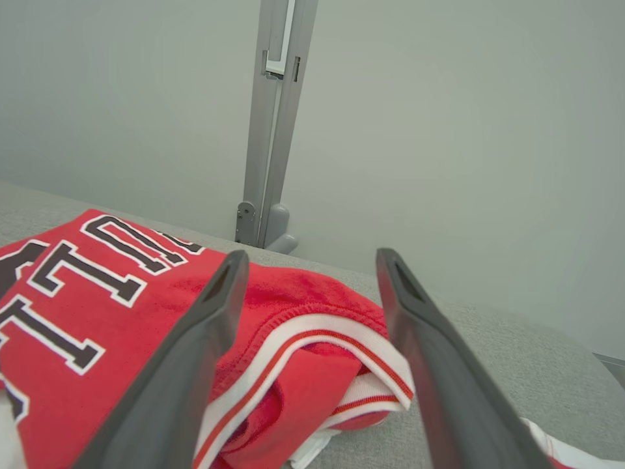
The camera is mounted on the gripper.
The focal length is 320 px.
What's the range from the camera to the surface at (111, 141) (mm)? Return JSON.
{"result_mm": 574}

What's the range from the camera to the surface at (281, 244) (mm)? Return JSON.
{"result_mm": 681}

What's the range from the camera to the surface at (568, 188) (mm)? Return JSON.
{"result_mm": 557}

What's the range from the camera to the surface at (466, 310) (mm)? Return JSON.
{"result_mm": 353}

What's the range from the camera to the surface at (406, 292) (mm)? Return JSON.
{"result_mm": 86}

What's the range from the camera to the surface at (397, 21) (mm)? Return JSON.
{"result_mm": 445}

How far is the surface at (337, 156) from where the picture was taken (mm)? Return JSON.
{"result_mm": 569}

